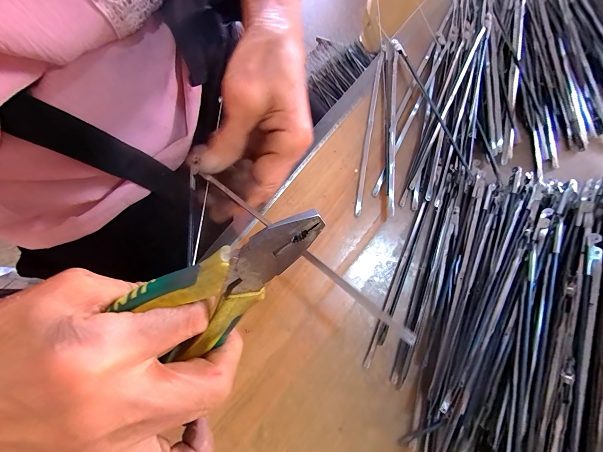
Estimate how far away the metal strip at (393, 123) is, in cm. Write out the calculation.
Edges: (394, 50), (391, 217)
Actual size: about 15.8 cm
Size in pixels = sqrt((394 - 391)^2 + (217 - 50)^2) = 167 px
Focal length: about 280 px
Distance from the camera = focal length * actual size / size in pixels = 280 * 15.8 / 167 = 26.5 cm
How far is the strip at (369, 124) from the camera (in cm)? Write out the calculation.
Edges: (381, 51), (356, 217)
Actual size: about 16.1 cm
Size in pixels = sqrt((381 - 356)^2 + (217 - 51)^2) = 168 px
Distance from the camera = focal length * actual size / size in pixels = 280 * 16.1 / 168 = 26.8 cm
